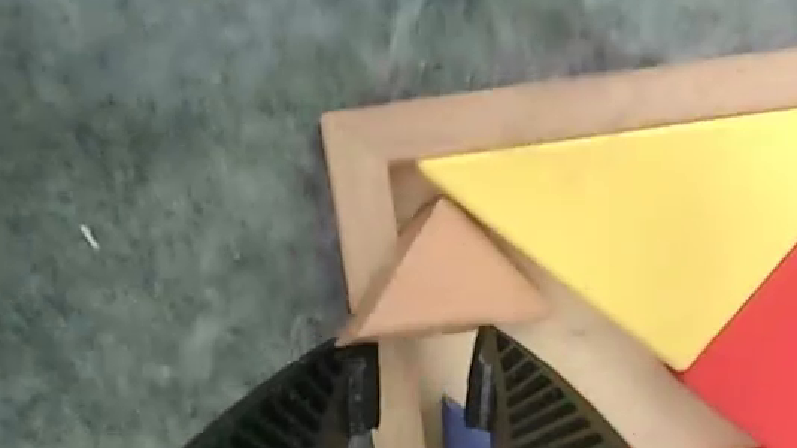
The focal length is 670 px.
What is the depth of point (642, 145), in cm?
12.2
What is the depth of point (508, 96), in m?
0.12
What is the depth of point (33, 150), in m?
0.12
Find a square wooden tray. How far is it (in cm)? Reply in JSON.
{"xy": [376, 144], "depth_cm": 11.7}
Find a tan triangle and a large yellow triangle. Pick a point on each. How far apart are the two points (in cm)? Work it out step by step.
Tan triangle: pixel (445, 280), depth ≈ 11.9 cm
Large yellow triangle: pixel (661, 223), depth ≈ 12.6 cm
Gap in the image plane ≈ 4.2 cm
Depth gap = 12.6 - 11.9 = 0.7 cm
Straight-line distance = √(gap in the image plane² + depth gap²) = √(4.2² + 0.7²) = 4.3 cm
